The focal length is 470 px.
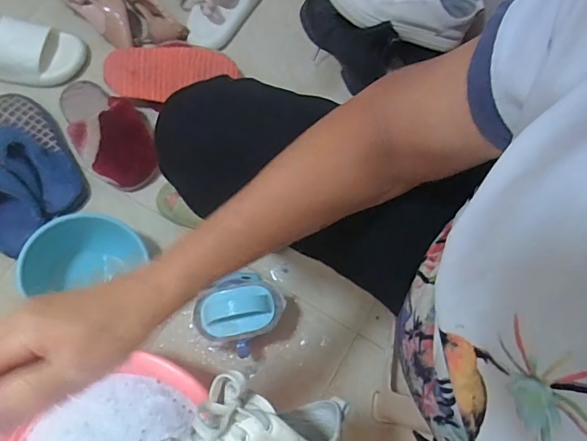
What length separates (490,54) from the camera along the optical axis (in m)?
0.26

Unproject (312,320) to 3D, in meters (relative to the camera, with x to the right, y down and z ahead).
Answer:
(0.035, 0.180, 0.829)

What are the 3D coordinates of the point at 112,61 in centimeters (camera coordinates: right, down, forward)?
(-33.9, -29.9, 89.9)

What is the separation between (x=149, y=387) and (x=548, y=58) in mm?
693

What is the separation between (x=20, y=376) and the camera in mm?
259

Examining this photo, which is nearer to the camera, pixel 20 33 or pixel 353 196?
pixel 353 196

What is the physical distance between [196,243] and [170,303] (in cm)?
4.3

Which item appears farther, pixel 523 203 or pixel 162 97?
pixel 162 97

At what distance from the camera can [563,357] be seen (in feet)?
0.76

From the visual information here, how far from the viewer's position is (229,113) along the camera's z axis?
0.44 metres

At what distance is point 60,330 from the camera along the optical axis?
27.7cm

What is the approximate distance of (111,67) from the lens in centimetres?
90.0

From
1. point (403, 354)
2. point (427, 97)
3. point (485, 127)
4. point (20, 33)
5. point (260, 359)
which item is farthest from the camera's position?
point (20, 33)

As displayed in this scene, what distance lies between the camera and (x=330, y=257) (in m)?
0.48

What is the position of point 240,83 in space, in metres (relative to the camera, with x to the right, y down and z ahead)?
(-0.048, -0.127, 0.438)

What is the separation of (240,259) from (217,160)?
0.16m

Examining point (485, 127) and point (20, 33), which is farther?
point (20, 33)

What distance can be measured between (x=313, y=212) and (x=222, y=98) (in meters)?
0.16

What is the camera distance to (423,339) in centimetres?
37.7

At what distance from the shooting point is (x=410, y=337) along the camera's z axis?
0.39 meters

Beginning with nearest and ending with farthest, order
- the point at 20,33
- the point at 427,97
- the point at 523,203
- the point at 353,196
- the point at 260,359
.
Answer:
the point at 523,203
the point at 427,97
the point at 353,196
the point at 260,359
the point at 20,33

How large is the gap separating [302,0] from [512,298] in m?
0.92

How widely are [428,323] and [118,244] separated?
611mm
